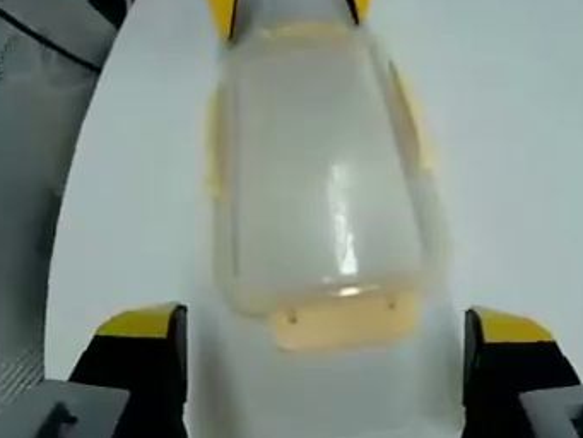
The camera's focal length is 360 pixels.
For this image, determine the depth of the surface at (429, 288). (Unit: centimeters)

~15.7 cm

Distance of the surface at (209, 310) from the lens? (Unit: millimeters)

~166 mm

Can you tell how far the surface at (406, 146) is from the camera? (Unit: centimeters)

~18.8 cm

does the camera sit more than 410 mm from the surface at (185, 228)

no

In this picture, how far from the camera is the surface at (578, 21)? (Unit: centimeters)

~21.8 cm

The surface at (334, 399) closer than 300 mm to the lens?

yes

